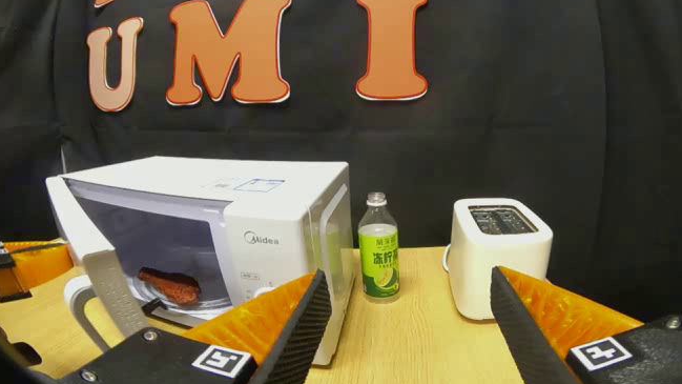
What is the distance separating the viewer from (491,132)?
2.398ft

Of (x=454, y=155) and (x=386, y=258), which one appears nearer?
(x=386, y=258)

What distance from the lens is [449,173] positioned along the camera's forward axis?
0.773 meters

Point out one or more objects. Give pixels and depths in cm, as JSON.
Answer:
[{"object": "microwave oven", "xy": [222, 213], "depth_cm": 35.5}, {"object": "food", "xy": [174, 286], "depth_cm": 46.1}]

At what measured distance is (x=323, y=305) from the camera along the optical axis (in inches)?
5.96

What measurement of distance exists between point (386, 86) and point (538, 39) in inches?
16.54

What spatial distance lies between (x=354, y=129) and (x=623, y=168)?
0.697 metres

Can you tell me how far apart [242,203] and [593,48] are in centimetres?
91.3

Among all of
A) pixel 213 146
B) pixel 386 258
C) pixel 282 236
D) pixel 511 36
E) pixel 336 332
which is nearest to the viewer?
pixel 282 236

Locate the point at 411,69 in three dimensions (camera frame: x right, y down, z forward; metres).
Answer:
(0.160, -0.319, 0.722)

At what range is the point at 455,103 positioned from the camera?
72.9 centimetres

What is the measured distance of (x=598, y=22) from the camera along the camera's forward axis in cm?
60.4

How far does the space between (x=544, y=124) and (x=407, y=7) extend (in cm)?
47.6

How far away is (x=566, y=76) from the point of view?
0.659m

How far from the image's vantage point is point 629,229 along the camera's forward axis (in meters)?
0.609

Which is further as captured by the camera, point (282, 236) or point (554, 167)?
point (554, 167)

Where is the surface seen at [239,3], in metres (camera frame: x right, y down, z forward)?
(-0.294, -0.529, 0.726)

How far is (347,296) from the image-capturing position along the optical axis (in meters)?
0.520
